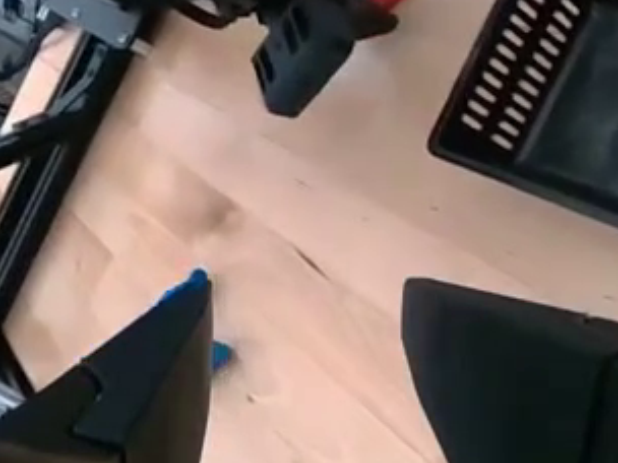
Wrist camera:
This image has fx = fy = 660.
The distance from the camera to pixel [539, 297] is 30.2 cm.
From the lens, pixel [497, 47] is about 29.3 cm away.
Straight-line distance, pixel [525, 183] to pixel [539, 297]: 6.2 cm.
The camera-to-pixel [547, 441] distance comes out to 6.8 cm.
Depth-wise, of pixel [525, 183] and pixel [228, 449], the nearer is pixel [525, 183].
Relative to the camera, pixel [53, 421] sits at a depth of 6.1 cm.
